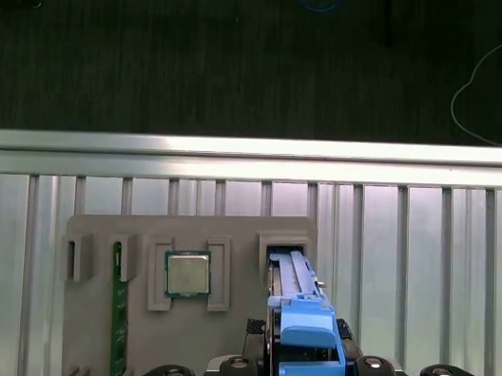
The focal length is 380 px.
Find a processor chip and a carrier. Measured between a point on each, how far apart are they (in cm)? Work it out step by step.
Processor chip: at (187, 274), depth ≈ 29.7 cm
Carrier: at (305, 340), depth ≈ 12.3 cm
Difference in the image plane ≈ 8.4 cm
Depth difference = 29.7 - 12.3 = 17.4 cm
Distance = sqrt(difference in the image plane^2 + depth difference^2) = sqrt(8.4^2 + 17.4^2) = 19.3 cm
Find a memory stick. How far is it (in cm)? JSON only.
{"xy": [118, 311], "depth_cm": 29.1}
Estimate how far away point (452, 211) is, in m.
0.33
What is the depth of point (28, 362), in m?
0.31
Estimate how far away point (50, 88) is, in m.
1.13
